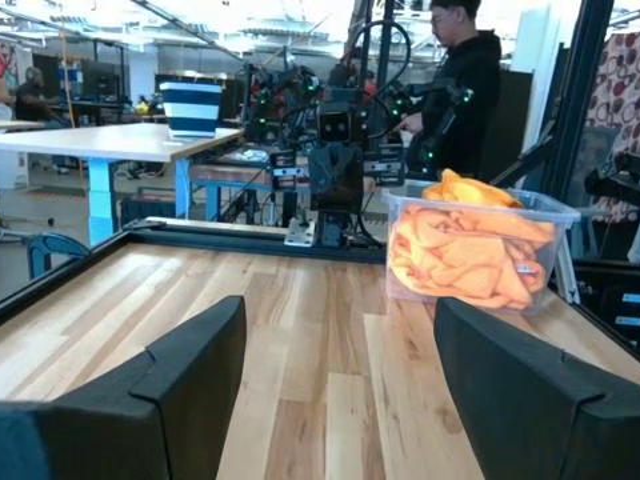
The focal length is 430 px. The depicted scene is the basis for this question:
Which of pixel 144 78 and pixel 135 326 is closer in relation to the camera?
pixel 135 326

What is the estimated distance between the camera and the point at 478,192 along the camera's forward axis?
61.5 centimetres

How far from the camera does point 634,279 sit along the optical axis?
30.08 inches

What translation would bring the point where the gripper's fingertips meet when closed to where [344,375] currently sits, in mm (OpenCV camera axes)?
(18, 116, 324)

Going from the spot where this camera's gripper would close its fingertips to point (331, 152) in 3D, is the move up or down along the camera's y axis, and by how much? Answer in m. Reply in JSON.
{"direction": "up", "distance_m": 0.134}

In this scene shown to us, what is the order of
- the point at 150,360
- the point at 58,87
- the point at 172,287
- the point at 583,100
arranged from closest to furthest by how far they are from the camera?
the point at 150,360 → the point at 172,287 → the point at 583,100 → the point at 58,87

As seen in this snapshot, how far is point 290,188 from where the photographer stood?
610 mm

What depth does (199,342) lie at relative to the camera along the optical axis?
0.249 feet

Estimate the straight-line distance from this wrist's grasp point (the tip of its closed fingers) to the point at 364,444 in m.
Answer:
0.274

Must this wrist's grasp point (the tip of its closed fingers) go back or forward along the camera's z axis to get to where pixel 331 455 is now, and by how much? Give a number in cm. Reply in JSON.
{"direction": "forward", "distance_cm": 22.0}

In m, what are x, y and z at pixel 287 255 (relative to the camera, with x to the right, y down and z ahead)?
(-0.059, 0.027, 0.769)

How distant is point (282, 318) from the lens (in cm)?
54.1

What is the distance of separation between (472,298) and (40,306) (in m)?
0.564

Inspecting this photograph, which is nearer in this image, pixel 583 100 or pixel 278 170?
pixel 278 170

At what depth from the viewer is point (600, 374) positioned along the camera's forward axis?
68 mm

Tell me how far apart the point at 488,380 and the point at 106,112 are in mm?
5171

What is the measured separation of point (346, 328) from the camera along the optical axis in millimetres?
528

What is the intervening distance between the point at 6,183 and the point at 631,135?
5323 millimetres

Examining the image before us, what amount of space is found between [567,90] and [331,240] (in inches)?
17.35

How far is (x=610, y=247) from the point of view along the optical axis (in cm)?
283.6

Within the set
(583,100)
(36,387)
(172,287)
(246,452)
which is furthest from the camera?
(583,100)

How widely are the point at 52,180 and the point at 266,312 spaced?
211.59 inches

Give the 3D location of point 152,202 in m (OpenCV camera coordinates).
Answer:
(-1.188, -0.269, 3.027)

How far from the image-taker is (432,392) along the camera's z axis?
0.416m

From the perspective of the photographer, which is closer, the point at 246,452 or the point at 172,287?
the point at 246,452

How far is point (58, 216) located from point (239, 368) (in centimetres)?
431.1

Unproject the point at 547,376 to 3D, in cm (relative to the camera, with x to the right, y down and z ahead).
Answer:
(3.4, 2.1, 6.6)
